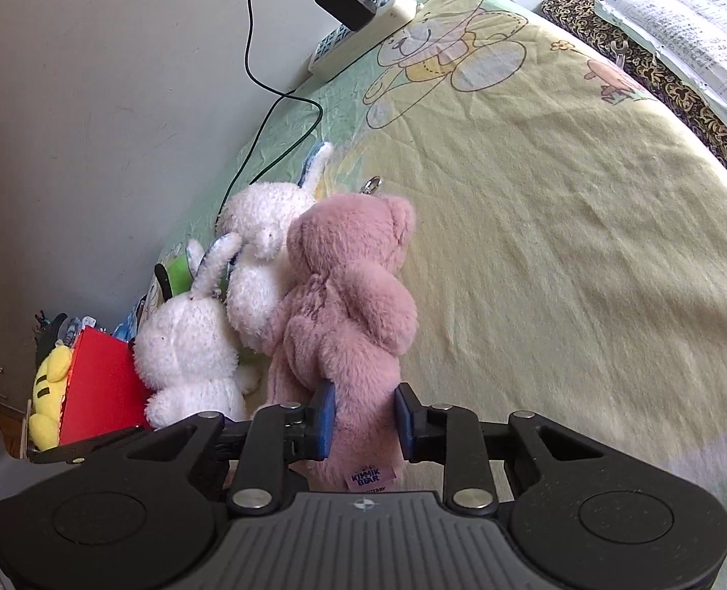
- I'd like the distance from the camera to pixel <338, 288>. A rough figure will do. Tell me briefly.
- Approximately 15 cm.
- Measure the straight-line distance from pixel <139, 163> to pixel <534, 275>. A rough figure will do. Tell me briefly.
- Just about 71 cm.
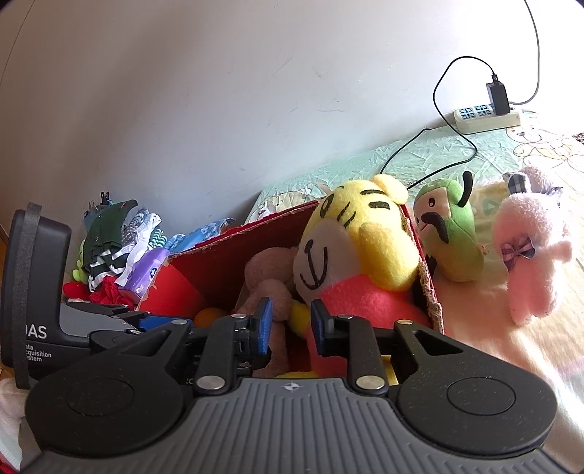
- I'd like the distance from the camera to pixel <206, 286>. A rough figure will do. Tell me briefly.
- Approximately 36 cm.
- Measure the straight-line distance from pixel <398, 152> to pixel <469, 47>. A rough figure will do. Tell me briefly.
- Just about 34 cm.
